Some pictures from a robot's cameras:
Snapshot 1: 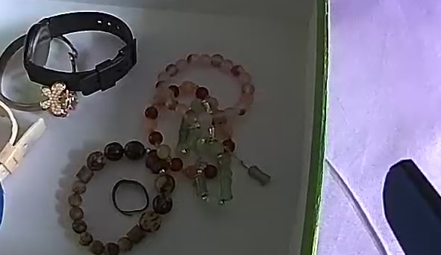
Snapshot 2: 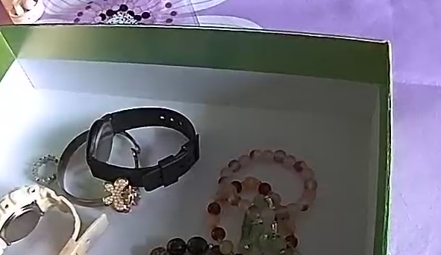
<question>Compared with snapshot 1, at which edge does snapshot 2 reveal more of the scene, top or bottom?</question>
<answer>top</answer>
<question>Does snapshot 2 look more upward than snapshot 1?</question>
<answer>yes</answer>
